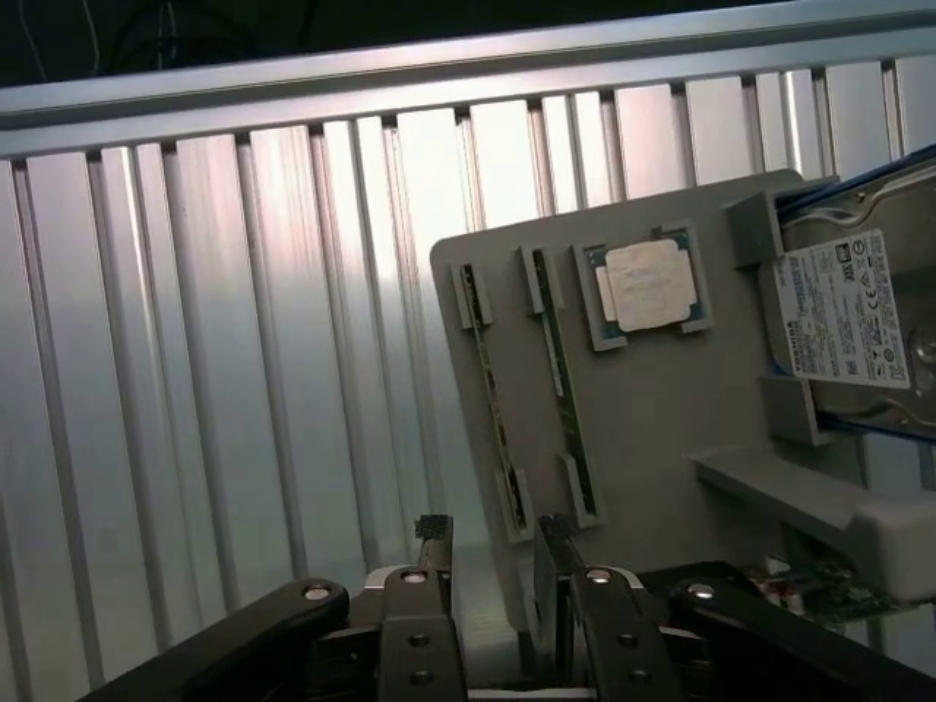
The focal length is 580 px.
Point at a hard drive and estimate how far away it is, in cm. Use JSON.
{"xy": [850, 296], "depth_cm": 23.4}
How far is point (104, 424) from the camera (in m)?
0.310
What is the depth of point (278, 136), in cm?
30.9
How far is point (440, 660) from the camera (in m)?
0.079
